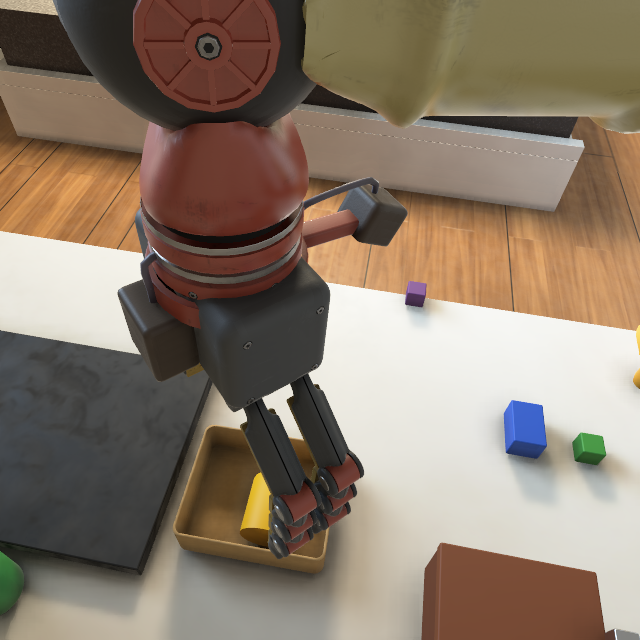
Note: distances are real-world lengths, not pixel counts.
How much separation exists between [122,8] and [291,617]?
0.566 metres

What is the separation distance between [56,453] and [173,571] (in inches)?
7.77

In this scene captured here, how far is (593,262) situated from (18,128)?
2471mm

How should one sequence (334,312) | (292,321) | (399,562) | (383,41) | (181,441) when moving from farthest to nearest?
(334,312) → (181,441) → (399,562) → (292,321) → (383,41)

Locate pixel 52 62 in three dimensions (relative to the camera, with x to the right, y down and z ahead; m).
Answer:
(-1.076, -1.036, 2.152)

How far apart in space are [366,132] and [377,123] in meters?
0.057

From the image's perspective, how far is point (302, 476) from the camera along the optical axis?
256 mm

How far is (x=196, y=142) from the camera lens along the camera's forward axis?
149 millimetres

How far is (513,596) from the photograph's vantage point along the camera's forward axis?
0.469 meters

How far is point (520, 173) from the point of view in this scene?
2.103 metres

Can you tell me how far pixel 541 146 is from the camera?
78.95 inches

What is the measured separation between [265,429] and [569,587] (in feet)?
1.267

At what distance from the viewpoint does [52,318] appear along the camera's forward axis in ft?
2.574

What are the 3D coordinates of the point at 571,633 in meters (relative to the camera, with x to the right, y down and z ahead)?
(0.213, 0.265, 0.452)

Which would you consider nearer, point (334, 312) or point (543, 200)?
point (334, 312)

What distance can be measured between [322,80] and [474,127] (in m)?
2.088

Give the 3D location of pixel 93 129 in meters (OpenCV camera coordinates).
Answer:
(-0.974, -0.819, 2.299)

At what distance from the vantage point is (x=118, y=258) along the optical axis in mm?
871

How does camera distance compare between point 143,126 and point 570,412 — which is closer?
point 570,412

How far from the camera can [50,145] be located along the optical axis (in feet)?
7.742

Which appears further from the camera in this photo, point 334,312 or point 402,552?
point 334,312

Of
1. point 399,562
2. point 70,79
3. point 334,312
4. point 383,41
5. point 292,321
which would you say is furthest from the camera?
point 70,79

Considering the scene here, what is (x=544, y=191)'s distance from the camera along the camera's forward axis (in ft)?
7.034
